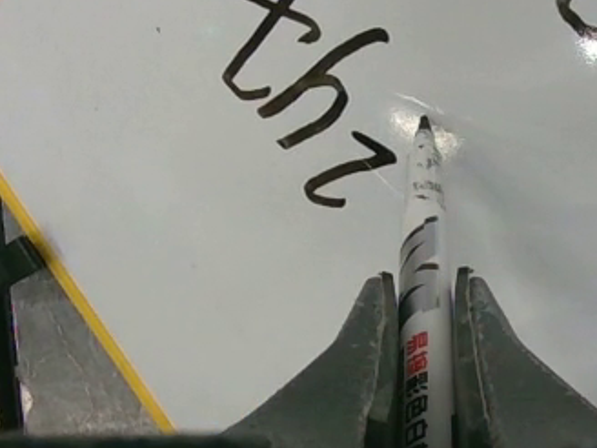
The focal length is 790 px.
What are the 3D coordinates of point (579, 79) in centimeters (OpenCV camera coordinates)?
(6.1, -3.2, 16.3)

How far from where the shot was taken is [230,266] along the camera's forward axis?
24.7cm

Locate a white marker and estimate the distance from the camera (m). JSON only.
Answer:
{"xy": [421, 330], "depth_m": 0.111}

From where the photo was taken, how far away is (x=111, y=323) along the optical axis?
0.290 m

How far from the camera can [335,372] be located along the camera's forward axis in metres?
0.096

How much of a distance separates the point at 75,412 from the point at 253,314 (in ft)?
0.361

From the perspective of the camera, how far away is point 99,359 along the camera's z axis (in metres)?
0.320

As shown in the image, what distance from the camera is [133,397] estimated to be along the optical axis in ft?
1.048

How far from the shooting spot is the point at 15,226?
1.056 ft

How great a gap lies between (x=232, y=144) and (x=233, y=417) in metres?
0.097

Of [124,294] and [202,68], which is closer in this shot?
[202,68]

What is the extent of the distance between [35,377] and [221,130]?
14.7cm

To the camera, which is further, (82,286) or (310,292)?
(82,286)

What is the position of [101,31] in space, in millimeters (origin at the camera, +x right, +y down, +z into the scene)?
(-56, -56, 242)

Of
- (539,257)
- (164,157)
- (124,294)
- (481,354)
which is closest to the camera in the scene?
(481,354)

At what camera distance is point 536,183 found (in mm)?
178

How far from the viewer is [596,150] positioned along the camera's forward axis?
0.546 ft

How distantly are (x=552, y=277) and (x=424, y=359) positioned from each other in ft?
0.315
